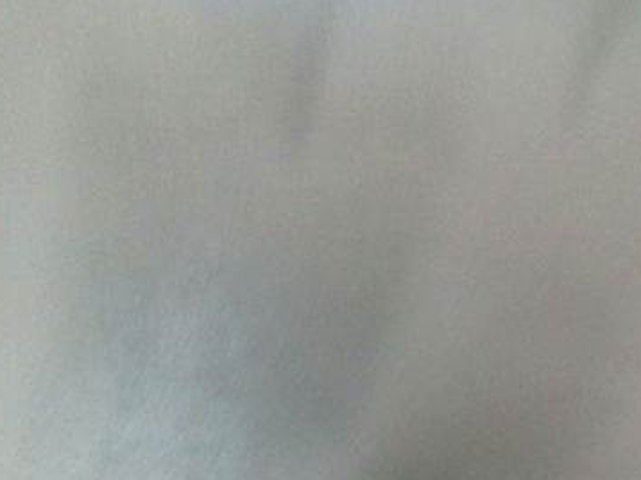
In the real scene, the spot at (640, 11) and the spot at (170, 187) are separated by 0.183 m, point to point.
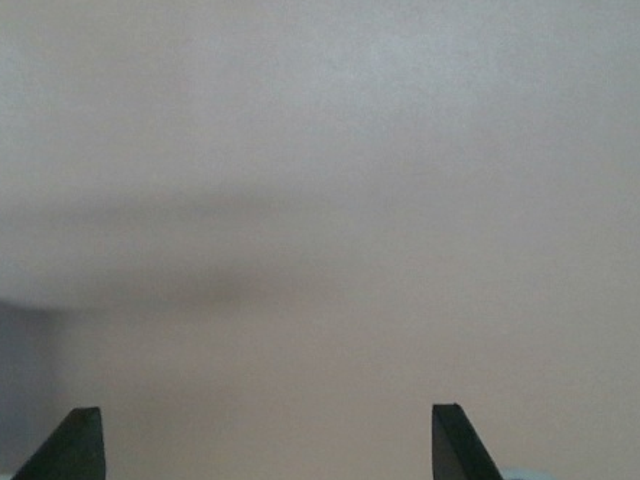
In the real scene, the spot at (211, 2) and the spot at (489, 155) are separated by 0.346 m, point to point.
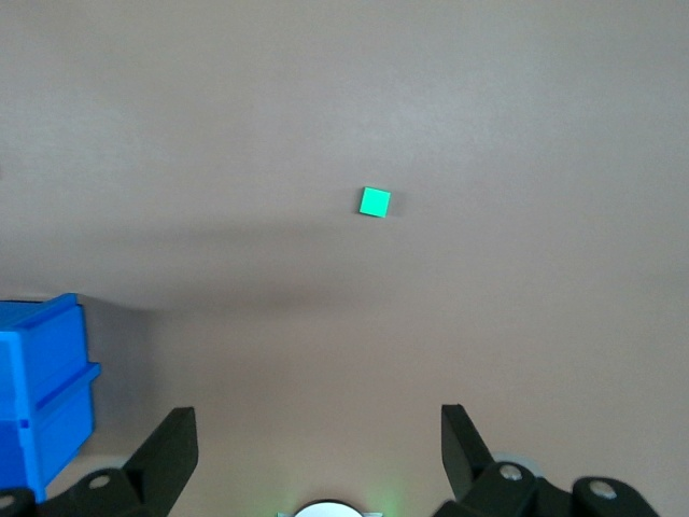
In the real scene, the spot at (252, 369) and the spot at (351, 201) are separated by 0.313 m, point to point.
